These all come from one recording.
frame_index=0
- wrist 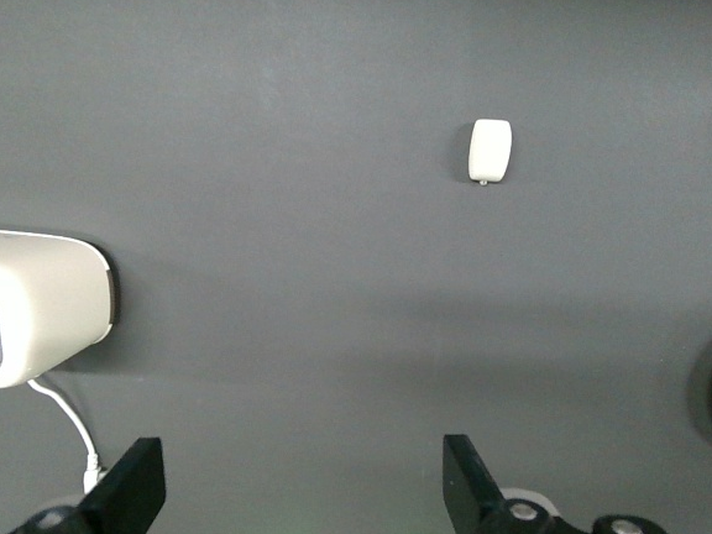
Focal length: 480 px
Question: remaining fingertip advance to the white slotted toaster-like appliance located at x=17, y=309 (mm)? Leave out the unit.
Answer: 274

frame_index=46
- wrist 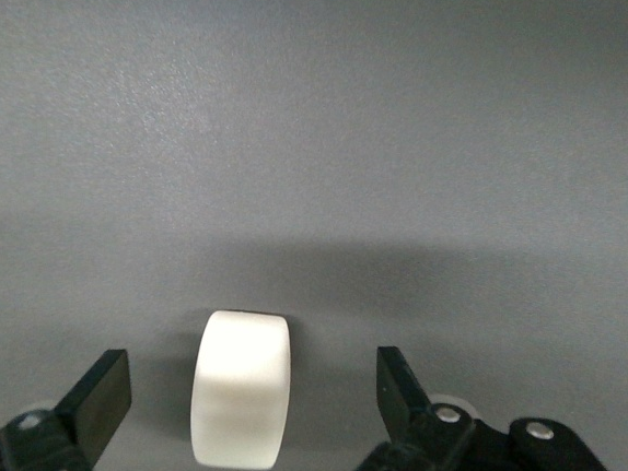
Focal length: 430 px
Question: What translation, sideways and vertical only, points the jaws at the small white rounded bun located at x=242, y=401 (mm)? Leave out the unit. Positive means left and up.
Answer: [5, -10]

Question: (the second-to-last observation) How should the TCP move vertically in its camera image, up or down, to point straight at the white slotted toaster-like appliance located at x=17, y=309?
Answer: up

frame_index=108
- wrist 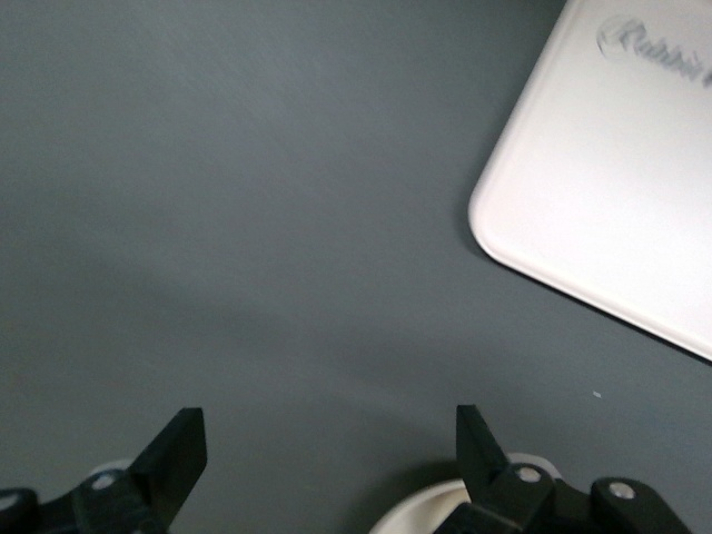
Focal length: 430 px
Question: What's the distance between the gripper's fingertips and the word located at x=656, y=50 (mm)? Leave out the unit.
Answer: 322

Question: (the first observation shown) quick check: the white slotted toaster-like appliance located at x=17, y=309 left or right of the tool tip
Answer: left

